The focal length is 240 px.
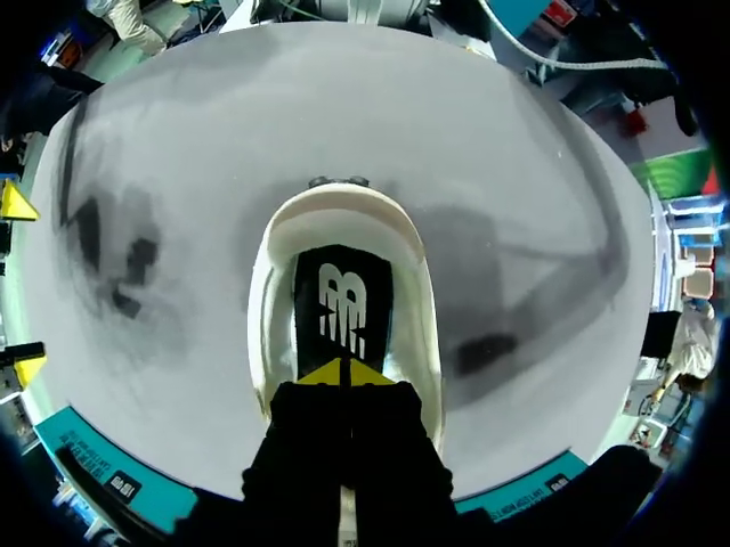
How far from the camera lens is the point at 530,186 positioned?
196mm

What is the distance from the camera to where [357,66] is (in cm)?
17.5

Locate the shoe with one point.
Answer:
(341, 215)

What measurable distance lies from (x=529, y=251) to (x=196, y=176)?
0.324m

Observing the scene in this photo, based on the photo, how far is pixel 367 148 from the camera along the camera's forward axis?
0.590ft

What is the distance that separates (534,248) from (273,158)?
0.261 meters

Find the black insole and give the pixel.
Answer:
(341, 300)

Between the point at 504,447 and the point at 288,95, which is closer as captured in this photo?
the point at 288,95

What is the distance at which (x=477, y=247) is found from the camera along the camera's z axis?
7.55 inches

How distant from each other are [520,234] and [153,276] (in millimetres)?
354

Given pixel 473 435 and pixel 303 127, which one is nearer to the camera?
pixel 303 127

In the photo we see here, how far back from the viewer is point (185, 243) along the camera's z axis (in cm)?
16.8

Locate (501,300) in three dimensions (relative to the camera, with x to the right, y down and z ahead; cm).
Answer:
(13.5, 2.6, 19.7)

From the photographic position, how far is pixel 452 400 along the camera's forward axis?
7.76 inches

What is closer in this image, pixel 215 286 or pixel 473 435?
pixel 215 286

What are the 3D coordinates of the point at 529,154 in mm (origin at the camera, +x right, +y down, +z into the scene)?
(194, -133, 195)

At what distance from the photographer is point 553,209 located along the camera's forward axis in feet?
0.657

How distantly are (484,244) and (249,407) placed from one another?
0.257 m

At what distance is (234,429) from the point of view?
0.178 m
